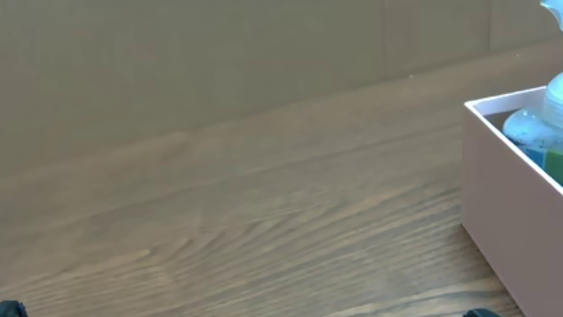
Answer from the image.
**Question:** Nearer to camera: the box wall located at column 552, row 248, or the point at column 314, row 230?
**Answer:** The box wall located at column 552, row 248

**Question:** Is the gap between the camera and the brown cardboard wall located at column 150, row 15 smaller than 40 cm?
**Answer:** No

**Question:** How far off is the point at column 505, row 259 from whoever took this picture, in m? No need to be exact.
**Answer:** Around 0.28 m

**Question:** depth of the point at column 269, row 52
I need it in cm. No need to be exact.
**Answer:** Around 57 cm

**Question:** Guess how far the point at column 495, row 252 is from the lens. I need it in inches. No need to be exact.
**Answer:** Around 12 in

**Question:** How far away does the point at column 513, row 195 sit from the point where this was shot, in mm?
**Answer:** Around 253 mm

